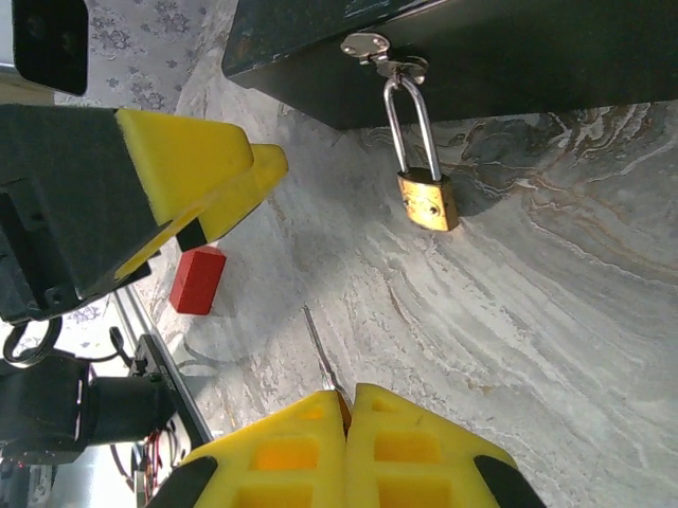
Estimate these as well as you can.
Operator: How far is the thin silvery key located at (323,359) from where the picture was taken?
a) 12.9cm
b) 6.6cm
c) 49.1cm
d) 25.1cm
Robot: d)
Operator: The padlock located at (429,200) or the red block located at (198,279), which one's closer?
a) the padlock
b) the red block
Robot: a)
Operator: Estimate the distance from the camera to the surface at (503,308).
a) 27.2cm
b) 17.7cm
Robot: b)
Operator: Work out how far the marble table located at (530,339) is from the camera's viewpoint.
a) 6.0cm
b) 3.6cm
c) 10.0cm
d) 16.6cm
Robot: d)
Operator: Is the surface at (82,372) nearer than 20cm to the camera or not?
a) No
b) Yes
Robot: a)
Operator: What's the distance from my viewpoint to the surface at (403,175)?
a) 10.2cm
b) 39.7cm
c) 20.1cm
Robot: c)
